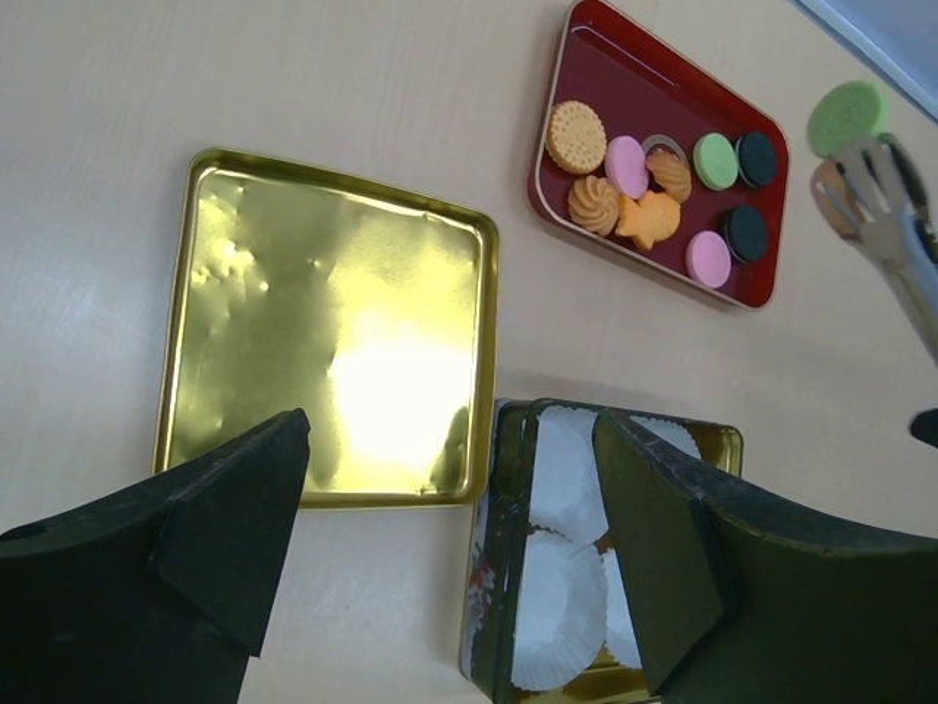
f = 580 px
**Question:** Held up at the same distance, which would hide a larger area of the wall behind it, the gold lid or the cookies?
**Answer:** the gold lid

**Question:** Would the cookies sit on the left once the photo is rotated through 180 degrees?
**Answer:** yes

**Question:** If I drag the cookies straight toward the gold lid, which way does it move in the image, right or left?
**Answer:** left

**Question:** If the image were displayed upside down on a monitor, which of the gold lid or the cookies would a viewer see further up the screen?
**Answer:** the gold lid

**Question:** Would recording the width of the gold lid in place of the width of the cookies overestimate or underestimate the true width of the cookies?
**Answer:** overestimate

